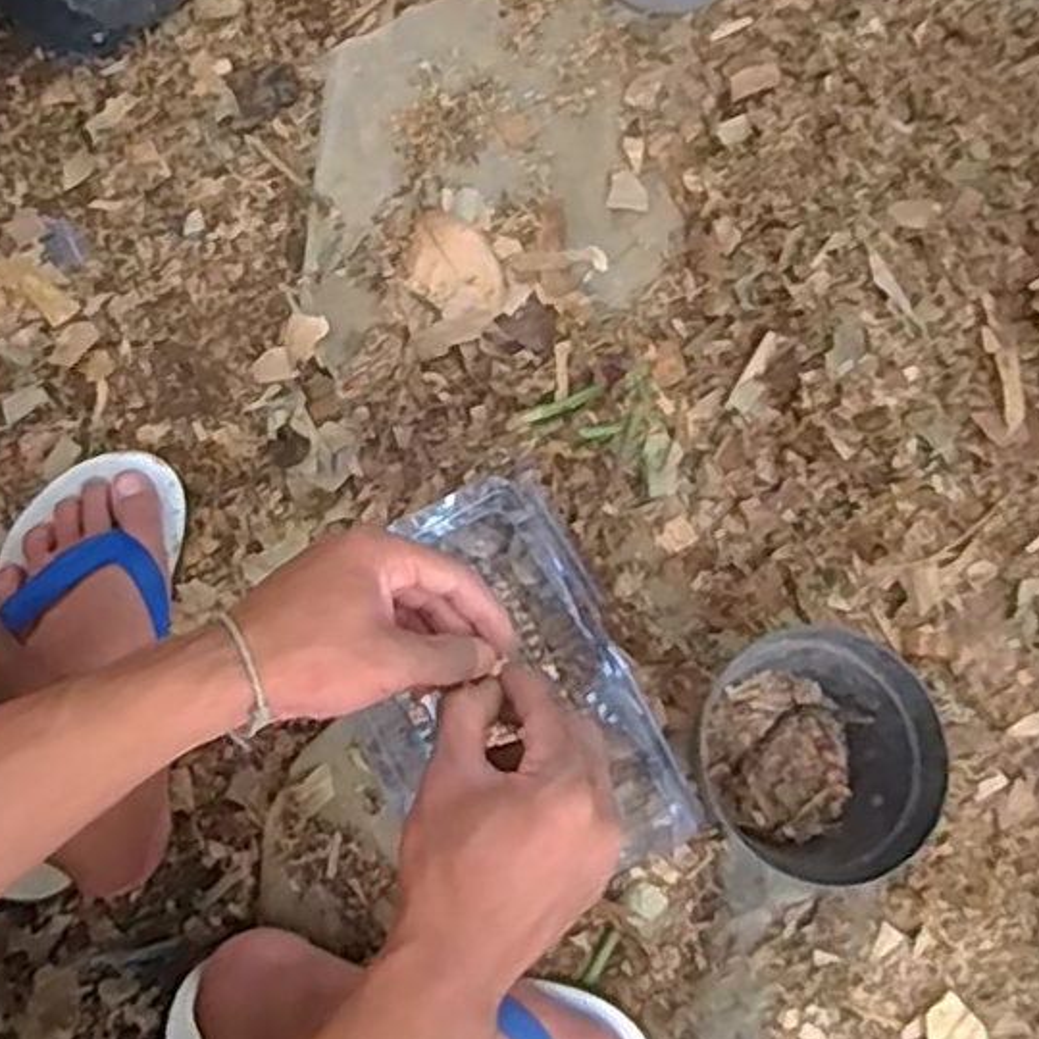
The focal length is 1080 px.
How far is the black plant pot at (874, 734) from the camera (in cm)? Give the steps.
Opposite edges: (822, 627), (822, 891)
Real size ≈ 14.8 cm
Size in pixels = 891 − 627 = 264 px
Depth = focal length × real size / size in pixels = 1080 × 14.8 / 264 = 60.5 cm
